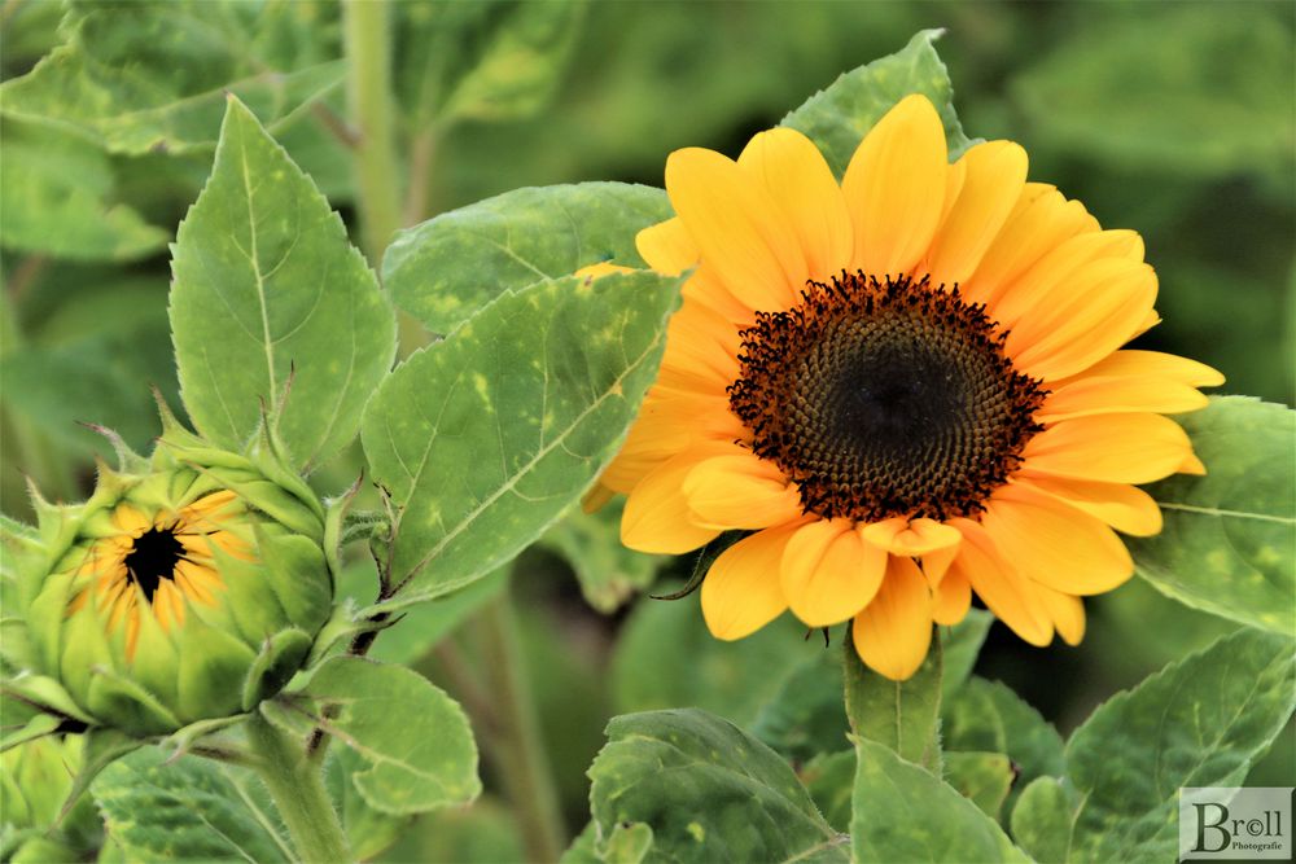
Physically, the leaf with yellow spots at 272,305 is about 3 in in length.
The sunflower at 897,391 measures 5 in across.
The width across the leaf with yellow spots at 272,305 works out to 2 in.
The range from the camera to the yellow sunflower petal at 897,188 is 21 in.
